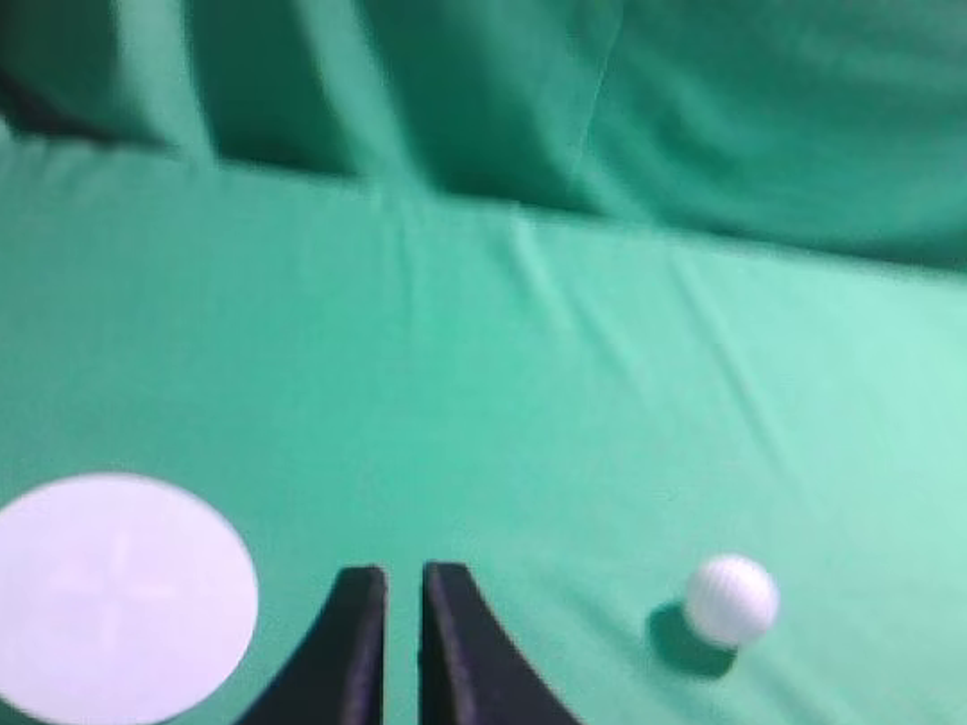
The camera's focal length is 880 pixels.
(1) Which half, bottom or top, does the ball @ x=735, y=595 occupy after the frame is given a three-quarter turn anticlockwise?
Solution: bottom
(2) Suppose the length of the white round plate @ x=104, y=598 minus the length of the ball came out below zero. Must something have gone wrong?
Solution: yes
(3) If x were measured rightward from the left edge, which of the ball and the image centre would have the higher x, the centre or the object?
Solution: the object
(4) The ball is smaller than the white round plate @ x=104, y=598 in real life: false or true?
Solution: true
